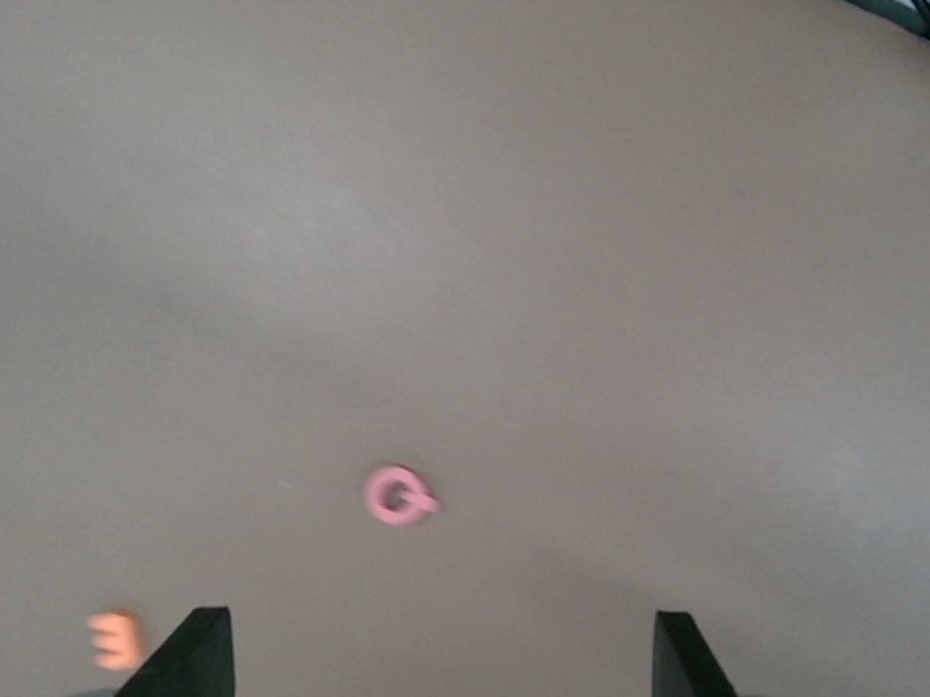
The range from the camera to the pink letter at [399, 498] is 41.4 cm.
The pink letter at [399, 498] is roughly 3.8 cm across.
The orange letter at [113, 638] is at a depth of 42.5 cm.
